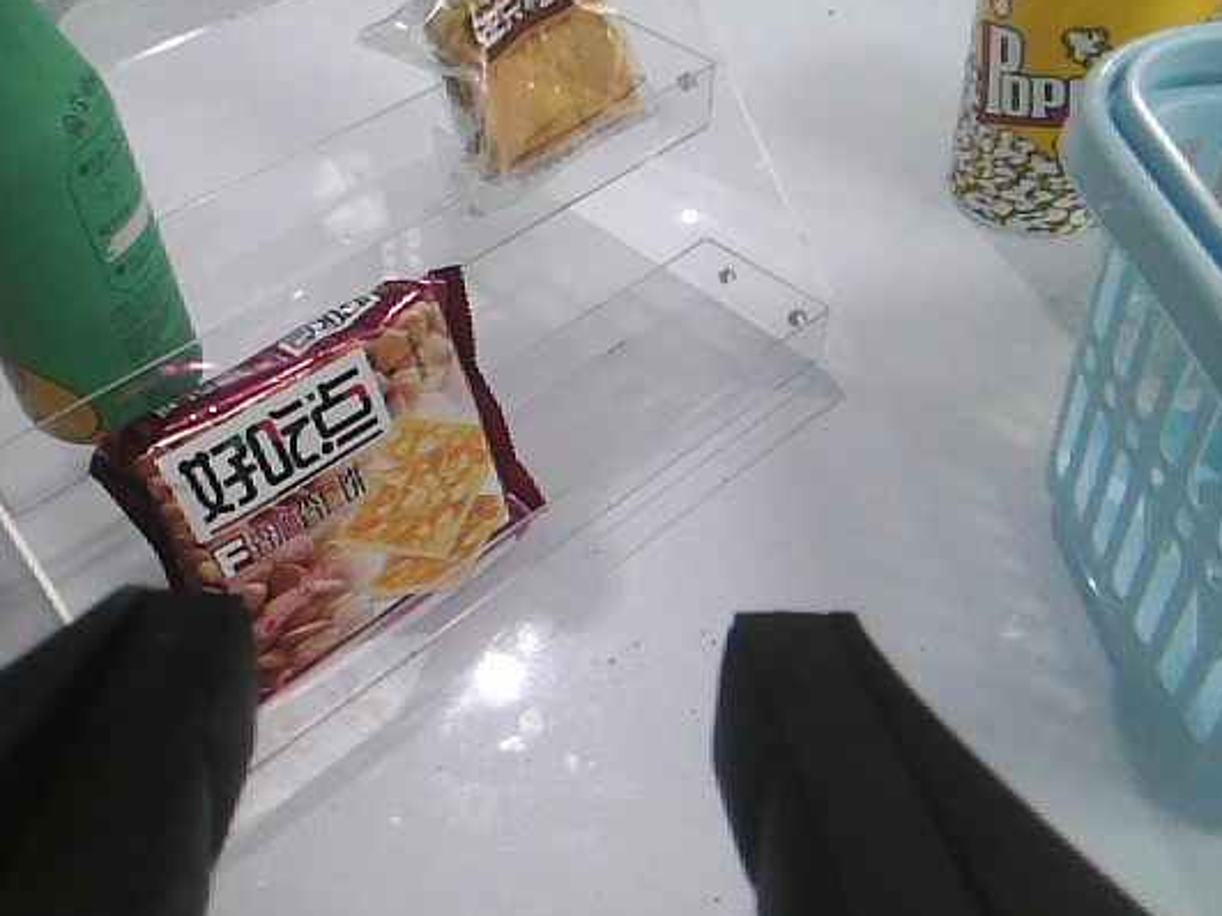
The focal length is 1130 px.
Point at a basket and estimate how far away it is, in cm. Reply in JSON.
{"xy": [1144, 443], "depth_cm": 36.6}
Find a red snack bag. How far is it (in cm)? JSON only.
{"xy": [337, 479], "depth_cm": 39.6}
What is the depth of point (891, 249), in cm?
59.2
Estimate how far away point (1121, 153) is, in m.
0.33
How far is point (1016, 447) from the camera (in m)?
0.49
